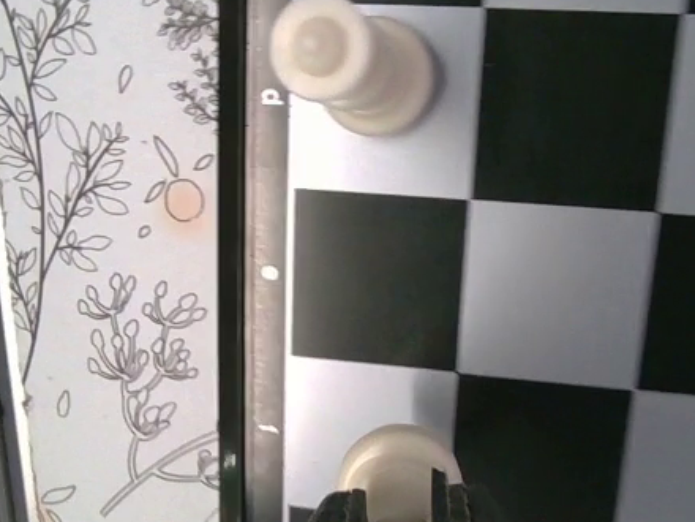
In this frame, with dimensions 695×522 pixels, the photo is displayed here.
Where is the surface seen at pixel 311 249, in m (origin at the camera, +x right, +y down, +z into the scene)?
(-0.006, -0.002, 0.125)

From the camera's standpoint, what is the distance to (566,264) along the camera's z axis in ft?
0.379

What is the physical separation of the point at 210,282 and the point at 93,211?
0.030 m

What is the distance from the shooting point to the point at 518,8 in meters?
0.110

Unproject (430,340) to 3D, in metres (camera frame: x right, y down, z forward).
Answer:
(0.015, 0.015, 0.123)

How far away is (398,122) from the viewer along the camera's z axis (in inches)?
4.47

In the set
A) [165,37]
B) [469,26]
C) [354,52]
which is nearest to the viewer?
[354,52]

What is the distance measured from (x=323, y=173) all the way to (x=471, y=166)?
0.026 m

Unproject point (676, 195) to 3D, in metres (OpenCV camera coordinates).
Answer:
(0.055, -0.011, 0.109)

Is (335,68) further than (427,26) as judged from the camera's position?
No

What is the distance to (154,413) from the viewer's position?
0.158 m

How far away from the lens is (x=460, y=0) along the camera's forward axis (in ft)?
0.369

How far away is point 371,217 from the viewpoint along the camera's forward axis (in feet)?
0.399

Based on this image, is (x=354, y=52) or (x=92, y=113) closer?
(x=354, y=52)

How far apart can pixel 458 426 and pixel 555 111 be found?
0.059m

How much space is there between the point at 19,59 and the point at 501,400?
0.403 ft

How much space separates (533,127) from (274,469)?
0.268 ft

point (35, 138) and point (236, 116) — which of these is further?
point (35, 138)

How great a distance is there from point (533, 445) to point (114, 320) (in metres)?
0.095

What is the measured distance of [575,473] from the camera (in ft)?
0.398

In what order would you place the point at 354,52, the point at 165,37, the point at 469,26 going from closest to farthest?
the point at 354,52, the point at 469,26, the point at 165,37

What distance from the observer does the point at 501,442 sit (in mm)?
123

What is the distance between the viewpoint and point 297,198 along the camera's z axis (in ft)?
0.408
